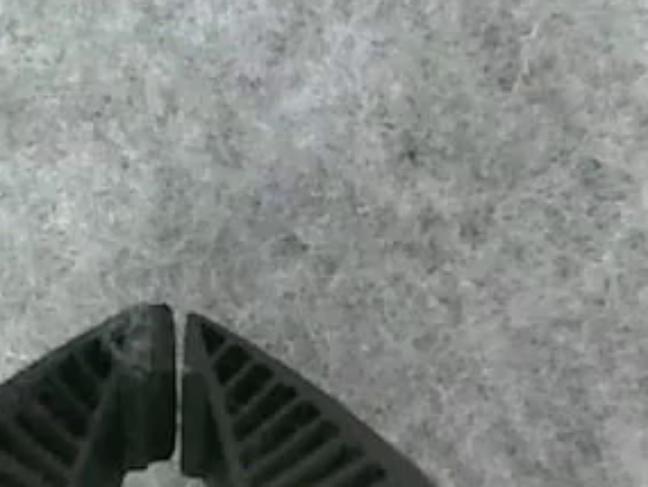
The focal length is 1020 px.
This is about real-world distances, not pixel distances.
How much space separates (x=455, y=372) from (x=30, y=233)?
0.06m

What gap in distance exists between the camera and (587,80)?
0.14 meters

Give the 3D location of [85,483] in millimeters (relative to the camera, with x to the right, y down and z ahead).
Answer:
(-23, 23, 99)

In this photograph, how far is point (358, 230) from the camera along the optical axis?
13.9 cm

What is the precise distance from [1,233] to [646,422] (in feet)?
0.29

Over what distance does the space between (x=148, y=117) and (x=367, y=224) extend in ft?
0.11

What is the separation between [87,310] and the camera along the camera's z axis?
0.449 ft

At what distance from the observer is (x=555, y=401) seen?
140 millimetres

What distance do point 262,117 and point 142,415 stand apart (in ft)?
0.14

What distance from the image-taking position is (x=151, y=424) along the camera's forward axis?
0.12 metres

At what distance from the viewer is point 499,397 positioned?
140mm

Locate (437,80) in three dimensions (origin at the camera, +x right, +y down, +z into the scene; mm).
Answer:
(16, -22, 140)

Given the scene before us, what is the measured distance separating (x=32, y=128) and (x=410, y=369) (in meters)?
0.06

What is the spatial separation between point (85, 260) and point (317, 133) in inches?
1.41

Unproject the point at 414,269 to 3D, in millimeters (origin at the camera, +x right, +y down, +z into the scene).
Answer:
(12, 3, 140)

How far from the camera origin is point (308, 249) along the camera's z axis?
0.14 meters

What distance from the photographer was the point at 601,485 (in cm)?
14.0

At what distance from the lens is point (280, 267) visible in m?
0.14
